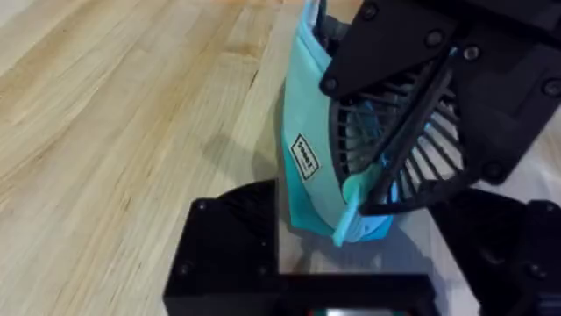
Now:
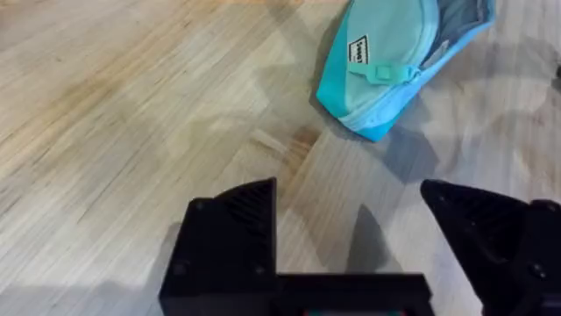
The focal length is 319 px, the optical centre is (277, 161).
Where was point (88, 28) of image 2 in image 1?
[23, 272]
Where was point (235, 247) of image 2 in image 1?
on the gripper
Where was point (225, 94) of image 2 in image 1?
hidden
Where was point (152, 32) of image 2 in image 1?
[92, 237]
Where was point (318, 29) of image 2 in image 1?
[267, 128]
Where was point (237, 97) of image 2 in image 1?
hidden
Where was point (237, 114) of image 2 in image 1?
hidden
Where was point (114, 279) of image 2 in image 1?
out of view
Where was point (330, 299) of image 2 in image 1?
on the gripper
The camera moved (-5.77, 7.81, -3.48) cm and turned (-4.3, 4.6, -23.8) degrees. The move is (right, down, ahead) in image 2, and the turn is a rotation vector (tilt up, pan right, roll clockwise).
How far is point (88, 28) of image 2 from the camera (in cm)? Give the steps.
Same point in image 1: (23, 272)
Lens distortion: small
With the camera's turn undone = (23, 272) rotated by (4.3, -4.6, 23.8) degrees = (-39, 130)
Disparity in x = -39 - 88 = -127 px
Pixels from centre = -39 - 277 = -316 px
Depth = (focal length * move right - pixels from centre * move ahead) / disparity = (319 * (-5.77) - (-316) * (-3.48)) / (-127) = (-1840.63 - 1099.68) / (-127) = -2940.31 / (-127) = 23.2 cm
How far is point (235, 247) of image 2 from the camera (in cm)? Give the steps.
Same point in image 1: it moves with the camera, so can't triangulate
Depth: about 13.4 cm
